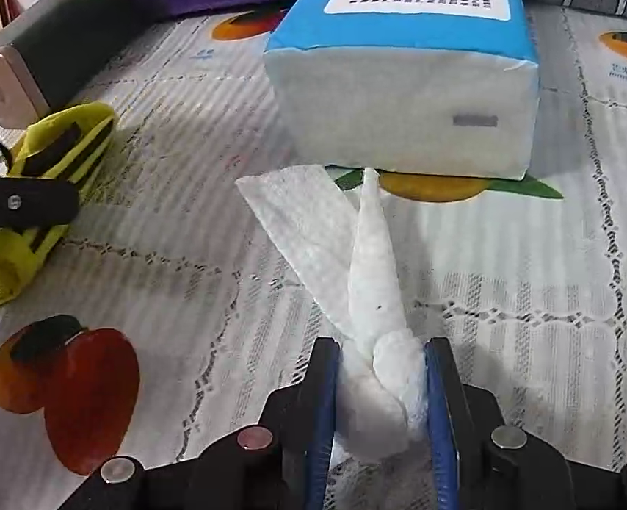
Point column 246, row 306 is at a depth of 149 mm.
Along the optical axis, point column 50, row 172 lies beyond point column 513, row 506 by 117 mm.
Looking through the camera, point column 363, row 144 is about 160 mm away.
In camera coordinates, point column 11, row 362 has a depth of 155 mm.
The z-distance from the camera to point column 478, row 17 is 125 mm.
